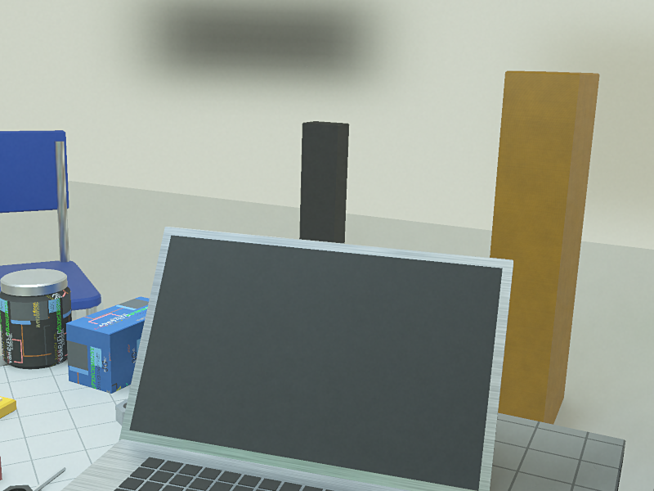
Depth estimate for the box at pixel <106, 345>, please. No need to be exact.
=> 871 mm
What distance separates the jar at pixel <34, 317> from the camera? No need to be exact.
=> 924 mm
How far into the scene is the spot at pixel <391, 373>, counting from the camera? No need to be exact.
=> 711 mm
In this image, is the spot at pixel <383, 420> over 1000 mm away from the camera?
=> no
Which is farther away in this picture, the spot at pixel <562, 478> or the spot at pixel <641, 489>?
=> the spot at pixel <641, 489>
